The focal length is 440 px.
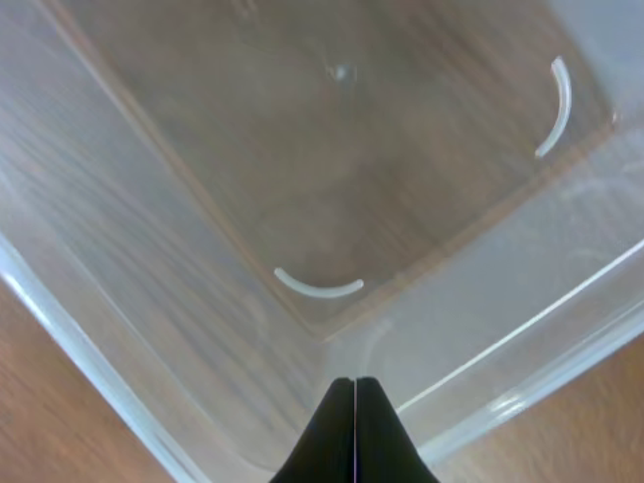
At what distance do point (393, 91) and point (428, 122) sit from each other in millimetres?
20

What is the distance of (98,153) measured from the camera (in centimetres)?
19.5

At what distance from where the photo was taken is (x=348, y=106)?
184 millimetres

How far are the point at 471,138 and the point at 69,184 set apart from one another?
0.18 meters

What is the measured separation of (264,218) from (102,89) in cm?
8.8

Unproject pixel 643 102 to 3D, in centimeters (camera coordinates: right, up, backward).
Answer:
(13.6, 5.9, -17.3)

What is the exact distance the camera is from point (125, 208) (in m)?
0.20

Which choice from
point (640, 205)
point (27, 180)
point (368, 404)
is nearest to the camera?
point (368, 404)

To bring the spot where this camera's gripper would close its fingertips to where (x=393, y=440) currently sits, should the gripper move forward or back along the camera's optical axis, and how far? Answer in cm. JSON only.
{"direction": "back", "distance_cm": 3.0}

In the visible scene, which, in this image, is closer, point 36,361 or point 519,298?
point 519,298

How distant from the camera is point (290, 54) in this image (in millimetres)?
184

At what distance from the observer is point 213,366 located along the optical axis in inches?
7.94

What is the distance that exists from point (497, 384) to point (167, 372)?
0.15 metres

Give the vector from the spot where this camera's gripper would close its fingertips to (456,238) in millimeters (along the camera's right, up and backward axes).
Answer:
(52, 36, -91)

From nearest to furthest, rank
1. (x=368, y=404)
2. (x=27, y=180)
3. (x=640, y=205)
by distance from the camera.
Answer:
1. (x=368, y=404)
2. (x=640, y=205)
3. (x=27, y=180)

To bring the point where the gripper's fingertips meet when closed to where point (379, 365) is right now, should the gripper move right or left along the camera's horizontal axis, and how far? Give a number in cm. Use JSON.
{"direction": "right", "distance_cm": 1.9}

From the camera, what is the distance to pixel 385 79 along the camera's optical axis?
7.14 inches

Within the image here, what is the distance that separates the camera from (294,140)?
187 mm

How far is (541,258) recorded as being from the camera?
7.23 inches

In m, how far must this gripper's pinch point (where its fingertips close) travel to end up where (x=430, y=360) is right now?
0.11

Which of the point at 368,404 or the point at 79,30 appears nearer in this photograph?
the point at 368,404

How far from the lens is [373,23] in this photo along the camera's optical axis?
17.9 cm

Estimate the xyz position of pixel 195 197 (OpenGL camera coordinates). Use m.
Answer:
(-0.055, 0.019, -0.194)

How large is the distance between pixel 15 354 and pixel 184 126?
0.433ft

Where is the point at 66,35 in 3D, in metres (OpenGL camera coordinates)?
(-0.108, 0.087, -0.191)

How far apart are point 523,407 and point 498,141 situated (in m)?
0.12
